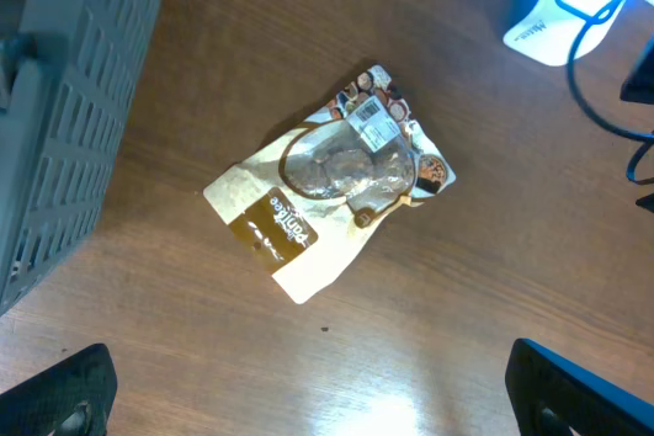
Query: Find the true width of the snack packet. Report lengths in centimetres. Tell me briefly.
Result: Around 13.8 centimetres across.
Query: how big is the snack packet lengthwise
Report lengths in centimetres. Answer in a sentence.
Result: It's about 22.2 centimetres long.
